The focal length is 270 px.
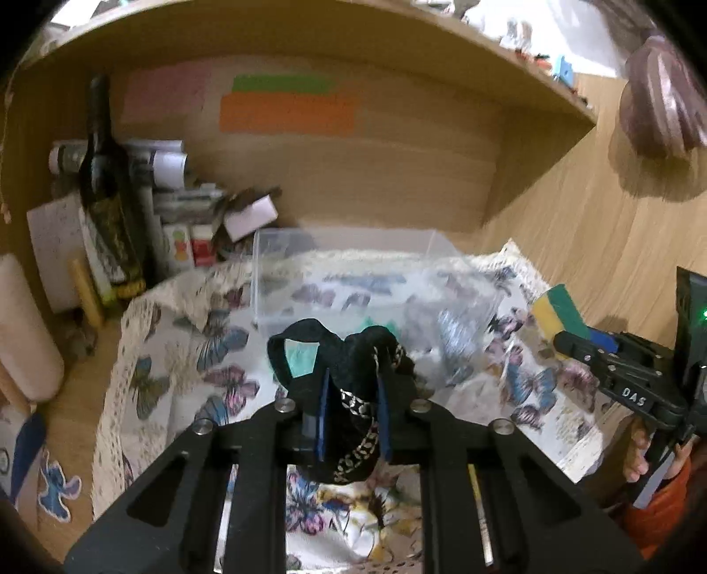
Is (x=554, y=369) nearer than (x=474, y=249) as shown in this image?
Yes

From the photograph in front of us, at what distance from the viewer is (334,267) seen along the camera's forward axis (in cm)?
40.6

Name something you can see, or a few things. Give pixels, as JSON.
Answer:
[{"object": "black gold-chain-patterned fabric pouch", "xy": [354, 398]}]

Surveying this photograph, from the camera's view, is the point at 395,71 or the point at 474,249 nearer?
the point at 395,71

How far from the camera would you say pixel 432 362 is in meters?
0.277

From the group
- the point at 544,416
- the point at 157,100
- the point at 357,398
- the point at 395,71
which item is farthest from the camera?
the point at 395,71

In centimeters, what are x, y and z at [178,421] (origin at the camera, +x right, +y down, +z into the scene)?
(-14.3, 11.1, 16.7)

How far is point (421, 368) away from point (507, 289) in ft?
0.783

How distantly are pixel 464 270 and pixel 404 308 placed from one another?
5.48 inches

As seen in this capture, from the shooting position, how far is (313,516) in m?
0.133

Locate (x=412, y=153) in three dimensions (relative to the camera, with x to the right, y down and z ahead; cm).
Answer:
(10.3, -23.0, 42.7)

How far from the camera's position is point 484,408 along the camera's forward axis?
18.8 centimetres

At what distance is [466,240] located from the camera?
564 millimetres

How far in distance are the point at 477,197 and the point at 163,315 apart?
0.584 metres

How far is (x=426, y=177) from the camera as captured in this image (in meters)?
0.460

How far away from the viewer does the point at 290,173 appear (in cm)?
39.5

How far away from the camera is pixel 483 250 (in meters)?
0.548

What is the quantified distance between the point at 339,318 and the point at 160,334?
0.660 ft
